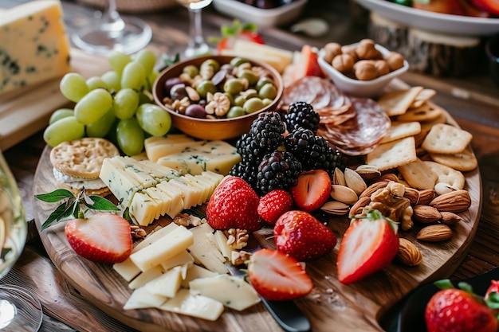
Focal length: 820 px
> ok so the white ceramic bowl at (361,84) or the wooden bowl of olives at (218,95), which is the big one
wooden bowl of olives
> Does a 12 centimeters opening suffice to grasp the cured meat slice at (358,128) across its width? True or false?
true
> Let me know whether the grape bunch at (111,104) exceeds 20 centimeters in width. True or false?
false
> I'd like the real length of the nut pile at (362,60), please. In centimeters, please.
8.0
